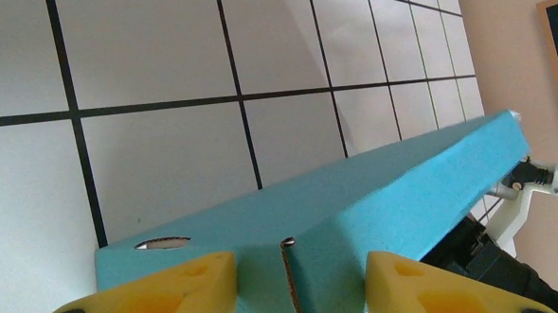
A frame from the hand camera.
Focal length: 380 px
The side of the gripper that the paper box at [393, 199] is on is the right.
